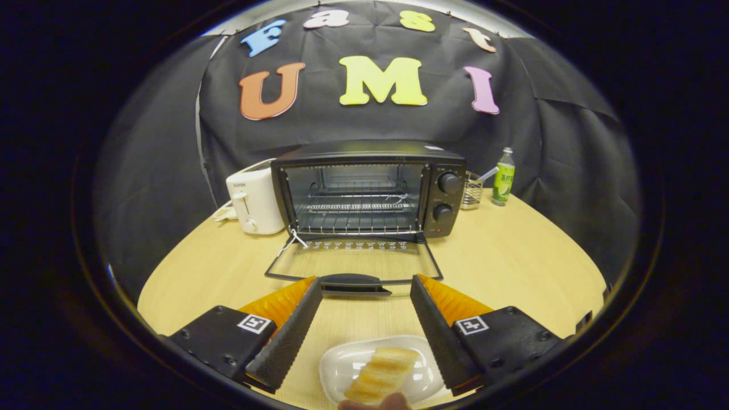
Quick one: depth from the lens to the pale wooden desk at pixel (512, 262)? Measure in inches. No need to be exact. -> 10 inches
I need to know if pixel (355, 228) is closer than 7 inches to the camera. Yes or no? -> no
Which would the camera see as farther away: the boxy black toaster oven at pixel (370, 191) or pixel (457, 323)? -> the boxy black toaster oven at pixel (370, 191)
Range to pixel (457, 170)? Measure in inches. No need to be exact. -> 11 inches
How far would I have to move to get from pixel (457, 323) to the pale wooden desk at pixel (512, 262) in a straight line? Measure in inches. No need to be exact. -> 12 inches
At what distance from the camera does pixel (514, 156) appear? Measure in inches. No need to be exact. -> 26 inches
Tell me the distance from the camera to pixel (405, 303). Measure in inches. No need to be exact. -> 9 inches
